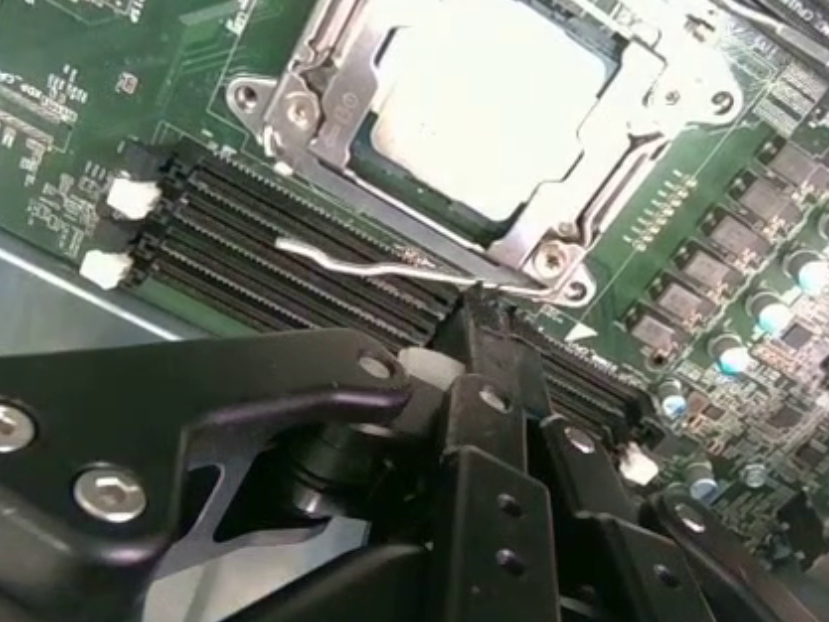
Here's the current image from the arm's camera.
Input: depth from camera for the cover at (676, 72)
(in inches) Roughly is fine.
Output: 7 in
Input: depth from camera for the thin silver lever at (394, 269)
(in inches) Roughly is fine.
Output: 8 in
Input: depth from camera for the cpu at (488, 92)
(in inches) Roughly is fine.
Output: 7 in
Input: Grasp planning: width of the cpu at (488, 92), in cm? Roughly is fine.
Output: 5 cm
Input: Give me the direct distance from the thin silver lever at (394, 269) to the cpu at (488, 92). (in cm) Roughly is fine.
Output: 5 cm
